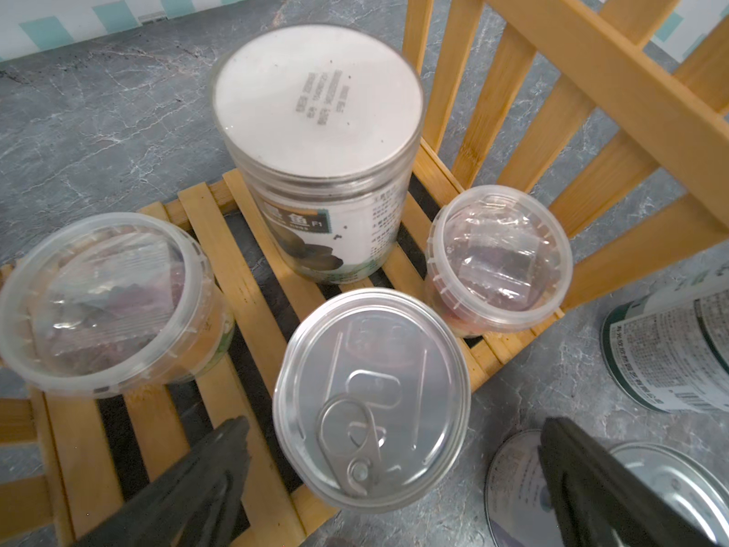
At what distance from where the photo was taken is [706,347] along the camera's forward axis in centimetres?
14.2

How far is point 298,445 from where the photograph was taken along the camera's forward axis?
11.1 centimetres

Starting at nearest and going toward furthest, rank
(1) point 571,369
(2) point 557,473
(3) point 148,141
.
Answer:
(2) point 557,473, (1) point 571,369, (3) point 148,141

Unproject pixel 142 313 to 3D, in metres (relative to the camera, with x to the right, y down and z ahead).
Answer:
(-0.088, 0.015, 0.131)

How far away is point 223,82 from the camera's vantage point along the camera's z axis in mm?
124

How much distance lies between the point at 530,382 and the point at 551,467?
0.125 m

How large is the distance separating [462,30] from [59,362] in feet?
0.786

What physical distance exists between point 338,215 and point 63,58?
1.122 ft

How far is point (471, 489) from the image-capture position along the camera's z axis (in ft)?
0.585

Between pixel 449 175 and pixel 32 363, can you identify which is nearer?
pixel 32 363

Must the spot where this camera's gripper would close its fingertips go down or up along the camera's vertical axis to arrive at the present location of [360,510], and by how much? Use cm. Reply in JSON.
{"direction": "down", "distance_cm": 2.8}

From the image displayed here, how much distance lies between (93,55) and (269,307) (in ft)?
0.953

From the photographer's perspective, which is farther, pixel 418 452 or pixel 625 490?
pixel 418 452

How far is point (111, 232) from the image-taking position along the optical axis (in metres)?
0.136

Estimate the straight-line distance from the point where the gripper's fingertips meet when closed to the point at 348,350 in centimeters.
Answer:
3.7

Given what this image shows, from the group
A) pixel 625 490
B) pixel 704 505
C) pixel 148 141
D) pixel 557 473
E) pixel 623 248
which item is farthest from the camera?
pixel 148 141

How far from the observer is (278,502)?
15.9cm

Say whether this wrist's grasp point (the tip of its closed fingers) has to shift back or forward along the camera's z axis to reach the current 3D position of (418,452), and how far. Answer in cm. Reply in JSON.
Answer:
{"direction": "forward", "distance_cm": 1.8}

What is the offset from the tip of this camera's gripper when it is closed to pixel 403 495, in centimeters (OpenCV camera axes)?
(0.5, 2.5, 1.3)

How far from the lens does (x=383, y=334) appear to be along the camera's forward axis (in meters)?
0.127

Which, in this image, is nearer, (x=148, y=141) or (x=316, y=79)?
(x=316, y=79)

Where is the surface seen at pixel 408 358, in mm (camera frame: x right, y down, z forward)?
(18, 32, 125)

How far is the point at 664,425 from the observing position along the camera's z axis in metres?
0.192

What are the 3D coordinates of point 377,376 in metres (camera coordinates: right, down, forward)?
(0.006, 0.038, 0.122)

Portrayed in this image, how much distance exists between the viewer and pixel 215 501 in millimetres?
89

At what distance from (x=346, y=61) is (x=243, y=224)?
0.461ft

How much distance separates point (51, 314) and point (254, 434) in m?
0.099
